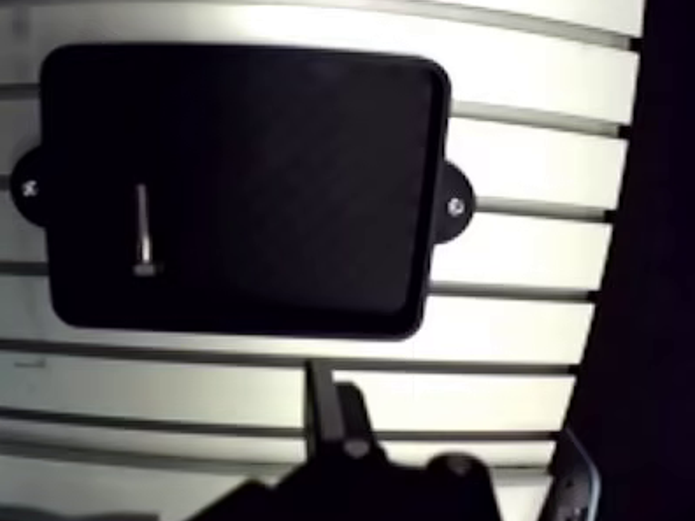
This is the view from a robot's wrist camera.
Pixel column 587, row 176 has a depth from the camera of 36.0 cm.
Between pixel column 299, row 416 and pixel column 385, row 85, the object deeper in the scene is pixel column 299, row 416.
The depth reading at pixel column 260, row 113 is 32.6 cm.
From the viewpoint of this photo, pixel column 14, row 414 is 37.9 cm away.
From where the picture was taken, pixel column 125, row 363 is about 37.1 cm away.
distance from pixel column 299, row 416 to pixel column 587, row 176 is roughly 21.8 cm
